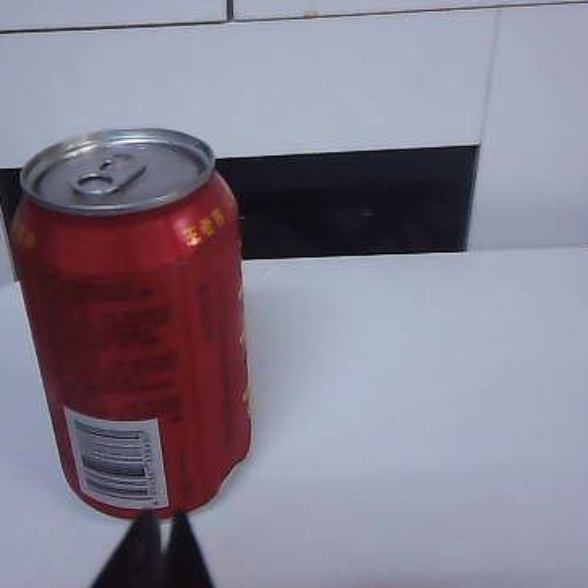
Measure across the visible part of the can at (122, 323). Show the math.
Actual span ≈ 6.1 cm
Opposite edges: (31, 330), (243, 315)
Span in pixels = sqrt((243 - 31)^2 + (330 - 315)^2) = 213 px
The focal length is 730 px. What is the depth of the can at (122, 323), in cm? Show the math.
Distance = focal length * actual span / span in pixels = 730 * 6.1 / 213 = 20.9 cm
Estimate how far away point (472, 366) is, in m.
0.286
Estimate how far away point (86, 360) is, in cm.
20.1
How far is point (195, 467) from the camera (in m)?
0.226
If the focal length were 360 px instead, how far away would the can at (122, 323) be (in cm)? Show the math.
Distance = focal length * actual span / span in pixels = 360 * 6.1 / 213 = 10.3 cm
